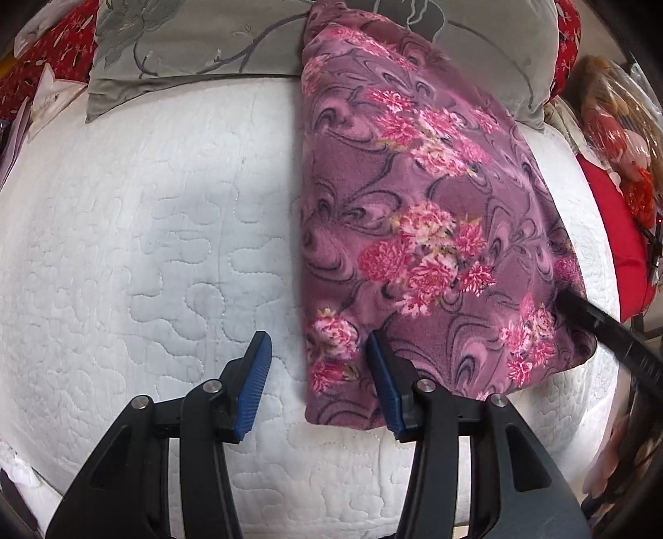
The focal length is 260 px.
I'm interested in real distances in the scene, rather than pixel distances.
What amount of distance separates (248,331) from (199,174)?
11.4 centimetres

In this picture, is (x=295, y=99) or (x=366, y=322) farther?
(x=295, y=99)

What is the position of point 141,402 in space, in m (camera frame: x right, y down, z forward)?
(-0.061, 0.044, 0.062)

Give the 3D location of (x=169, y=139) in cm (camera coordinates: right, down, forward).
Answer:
(-12.7, -11.1, 16.3)

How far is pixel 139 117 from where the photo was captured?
169 mm

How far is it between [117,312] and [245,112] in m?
0.176

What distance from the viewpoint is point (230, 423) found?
0.205 ft

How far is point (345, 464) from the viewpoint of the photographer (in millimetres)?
115

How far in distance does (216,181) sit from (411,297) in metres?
0.138

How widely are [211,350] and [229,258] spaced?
5.0 centimetres

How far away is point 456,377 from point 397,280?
0.062 metres

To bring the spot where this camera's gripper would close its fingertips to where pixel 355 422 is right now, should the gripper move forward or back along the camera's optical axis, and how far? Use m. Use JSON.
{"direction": "back", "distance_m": 0.026}

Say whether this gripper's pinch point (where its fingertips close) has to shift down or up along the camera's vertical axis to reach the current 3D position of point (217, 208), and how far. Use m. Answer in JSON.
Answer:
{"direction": "up", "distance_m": 0.075}

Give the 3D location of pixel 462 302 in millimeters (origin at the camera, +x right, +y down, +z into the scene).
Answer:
(74, 15, 120)

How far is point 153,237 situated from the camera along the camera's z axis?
138 mm

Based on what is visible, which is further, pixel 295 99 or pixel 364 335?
pixel 295 99

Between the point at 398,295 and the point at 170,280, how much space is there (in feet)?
0.404

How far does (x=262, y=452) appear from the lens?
0.111m

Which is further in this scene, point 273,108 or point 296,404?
point 273,108

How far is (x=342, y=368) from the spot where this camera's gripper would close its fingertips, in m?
0.025

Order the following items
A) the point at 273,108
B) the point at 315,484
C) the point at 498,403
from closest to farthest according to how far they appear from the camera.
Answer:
the point at 498,403 < the point at 315,484 < the point at 273,108

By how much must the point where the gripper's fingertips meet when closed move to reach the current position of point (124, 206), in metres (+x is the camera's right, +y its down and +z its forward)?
(-0.149, -0.085, 0.015)

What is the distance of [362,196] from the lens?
117 mm

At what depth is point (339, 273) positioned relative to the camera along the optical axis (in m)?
0.114

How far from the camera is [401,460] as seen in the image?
119 mm

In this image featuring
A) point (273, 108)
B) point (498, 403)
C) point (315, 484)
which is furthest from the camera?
point (273, 108)

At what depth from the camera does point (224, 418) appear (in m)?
0.064
